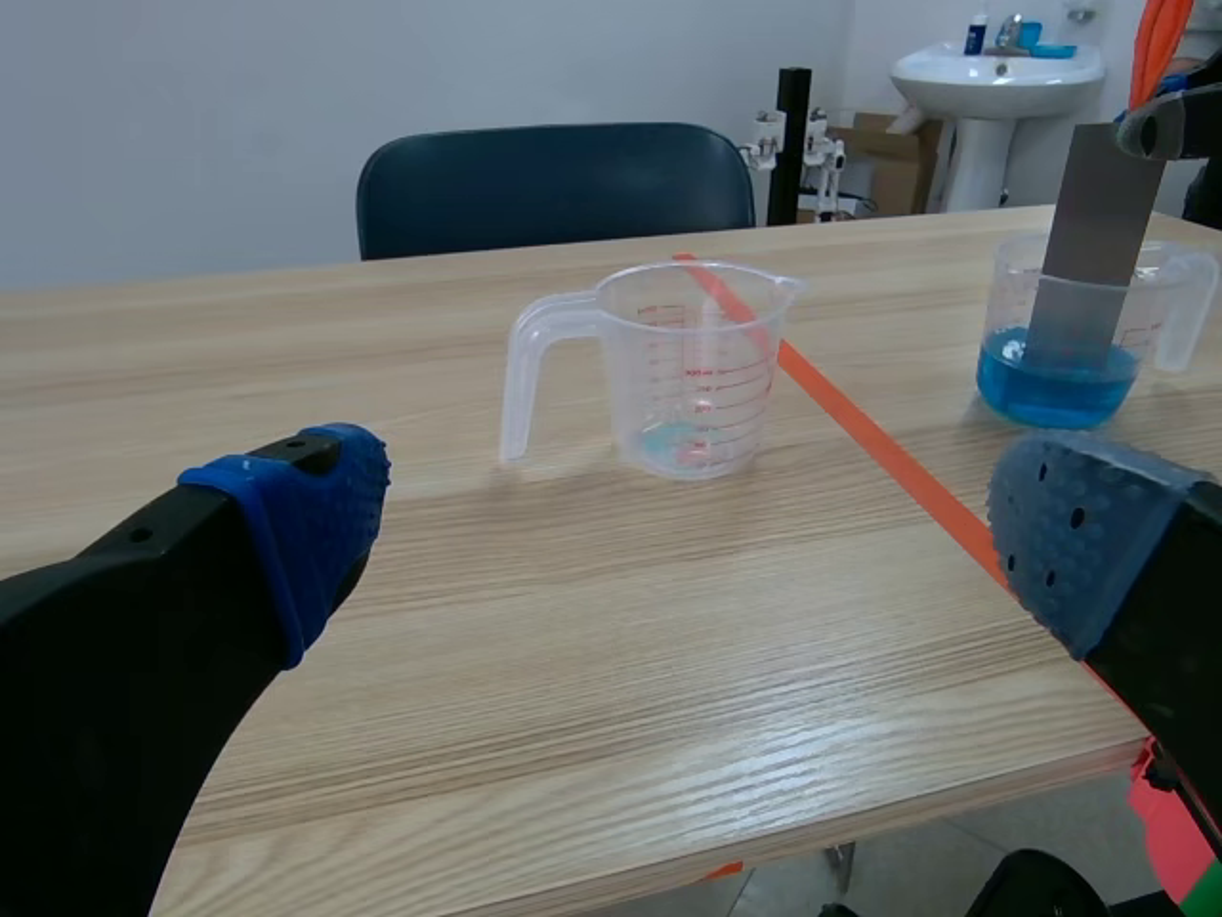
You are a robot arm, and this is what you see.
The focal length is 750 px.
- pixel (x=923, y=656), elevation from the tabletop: 0.0 cm
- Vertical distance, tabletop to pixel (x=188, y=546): 16.0 cm
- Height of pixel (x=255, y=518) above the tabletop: 15.7 cm
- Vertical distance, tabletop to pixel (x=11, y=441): 0.0 cm
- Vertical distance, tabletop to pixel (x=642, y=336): 8.2 cm
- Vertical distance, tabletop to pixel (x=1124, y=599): 14.8 cm
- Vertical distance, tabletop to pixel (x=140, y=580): 16.1 cm
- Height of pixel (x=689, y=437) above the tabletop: 3.0 cm
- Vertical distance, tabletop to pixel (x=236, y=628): 14.7 cm
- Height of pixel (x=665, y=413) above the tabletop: 4.4 cm
